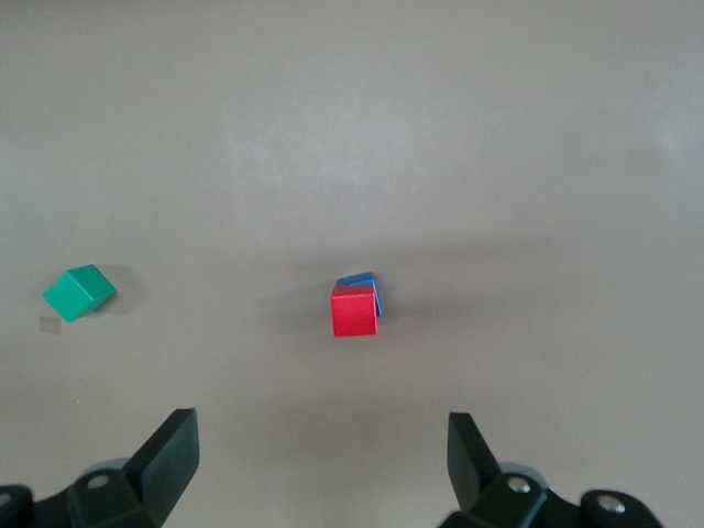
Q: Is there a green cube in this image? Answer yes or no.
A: yes
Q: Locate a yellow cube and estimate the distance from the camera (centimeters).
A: not in this picture
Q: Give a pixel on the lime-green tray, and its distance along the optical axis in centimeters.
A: no lime-green tray visible
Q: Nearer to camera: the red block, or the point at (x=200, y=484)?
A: the red block
